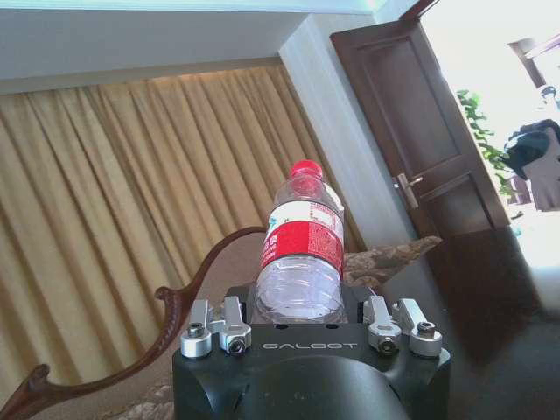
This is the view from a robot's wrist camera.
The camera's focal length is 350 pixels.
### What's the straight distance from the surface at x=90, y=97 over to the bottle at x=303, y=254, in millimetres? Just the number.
2483

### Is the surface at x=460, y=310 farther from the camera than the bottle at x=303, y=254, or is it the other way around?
surface at x=460, y=310

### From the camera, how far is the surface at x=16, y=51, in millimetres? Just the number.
1622

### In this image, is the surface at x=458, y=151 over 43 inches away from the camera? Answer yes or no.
Yes

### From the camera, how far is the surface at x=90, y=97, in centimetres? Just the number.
221.2

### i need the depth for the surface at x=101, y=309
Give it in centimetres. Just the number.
195.4

